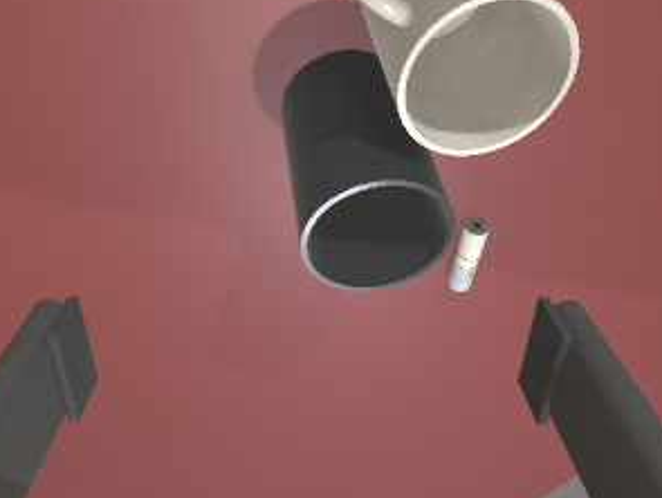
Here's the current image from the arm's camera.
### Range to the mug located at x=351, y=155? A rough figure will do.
282 mm

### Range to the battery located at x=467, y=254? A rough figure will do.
460 mm

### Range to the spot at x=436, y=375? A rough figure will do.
621 mm

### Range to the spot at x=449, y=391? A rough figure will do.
649 mm

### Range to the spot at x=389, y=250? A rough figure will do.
335 mm

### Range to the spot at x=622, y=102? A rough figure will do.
399 mm

